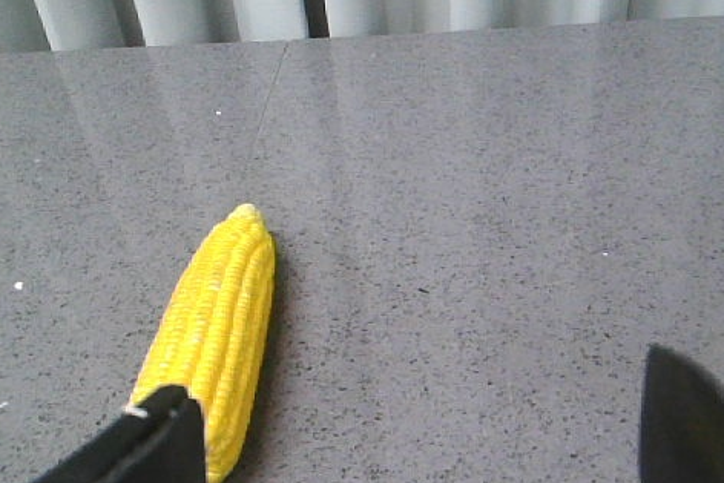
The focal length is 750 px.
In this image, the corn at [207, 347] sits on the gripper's left.
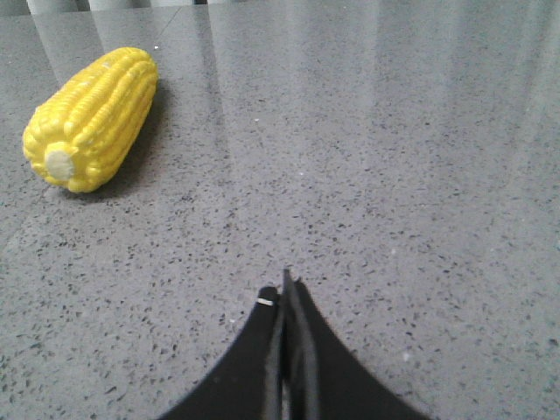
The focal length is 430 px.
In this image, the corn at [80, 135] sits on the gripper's left.
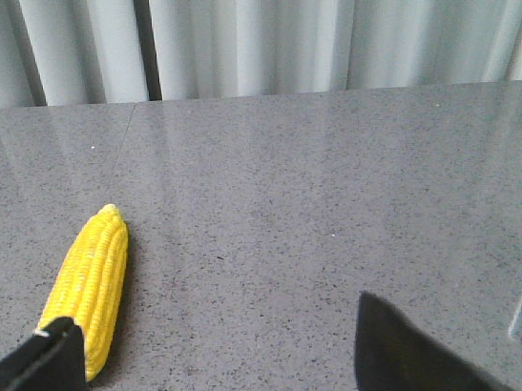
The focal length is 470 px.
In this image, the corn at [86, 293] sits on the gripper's left.
